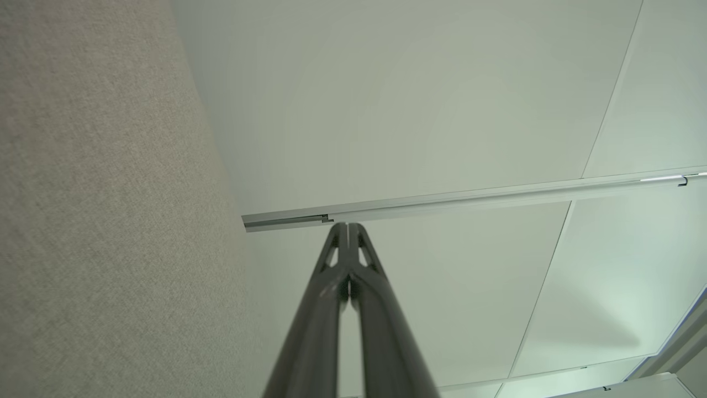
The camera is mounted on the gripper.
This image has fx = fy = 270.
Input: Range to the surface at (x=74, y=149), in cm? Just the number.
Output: 15.8
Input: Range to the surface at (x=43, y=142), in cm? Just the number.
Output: 14.0
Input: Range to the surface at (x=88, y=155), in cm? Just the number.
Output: 16.7
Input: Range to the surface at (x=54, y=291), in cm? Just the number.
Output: 13.8
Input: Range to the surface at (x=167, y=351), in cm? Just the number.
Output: 21.7
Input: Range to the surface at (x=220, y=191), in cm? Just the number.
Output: 35.4
